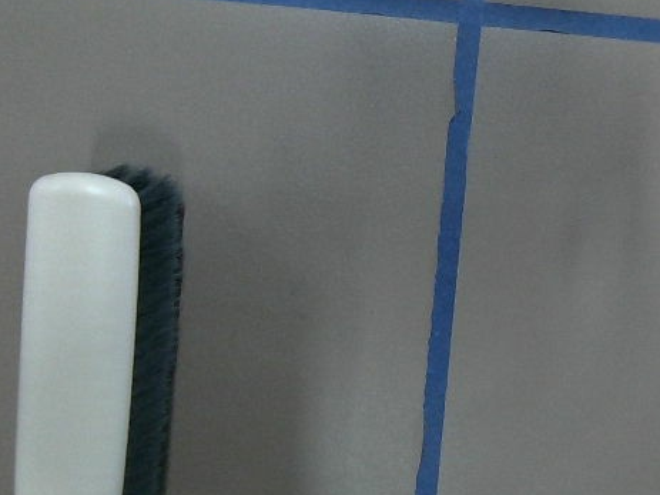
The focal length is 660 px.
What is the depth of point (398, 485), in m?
0.30
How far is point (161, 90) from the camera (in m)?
0.28
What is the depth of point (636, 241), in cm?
29.7
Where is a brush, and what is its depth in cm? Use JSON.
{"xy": [103, 234], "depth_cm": 24.2}
